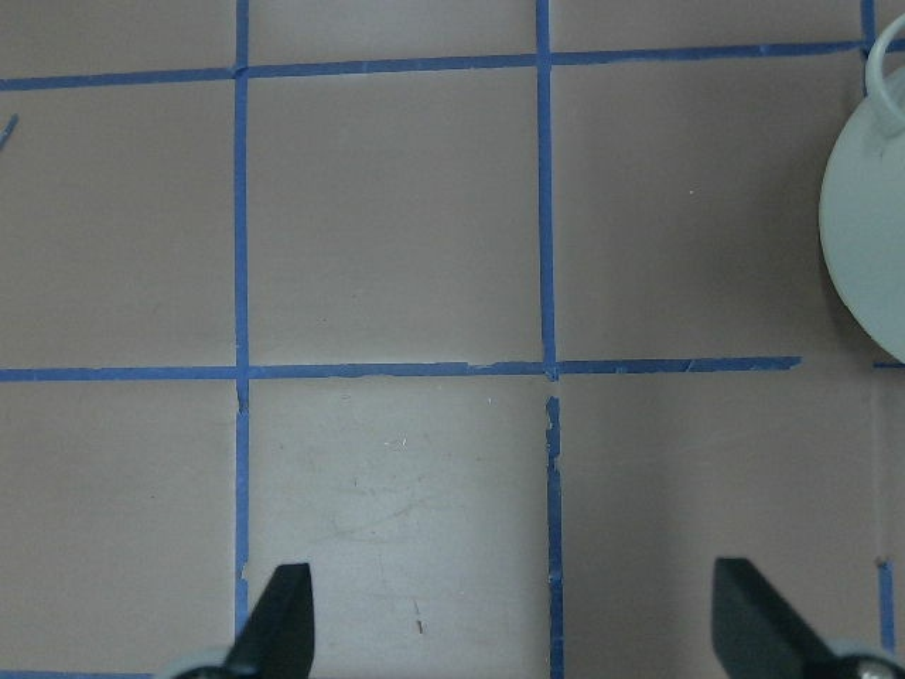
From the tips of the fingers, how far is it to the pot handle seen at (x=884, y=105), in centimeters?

44.3

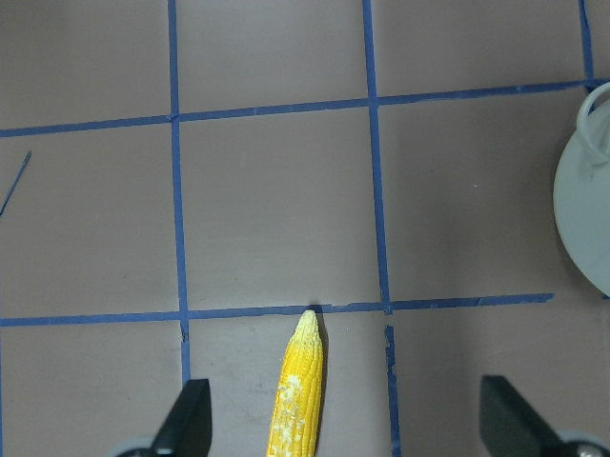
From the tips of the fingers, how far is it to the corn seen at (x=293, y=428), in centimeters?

34.4

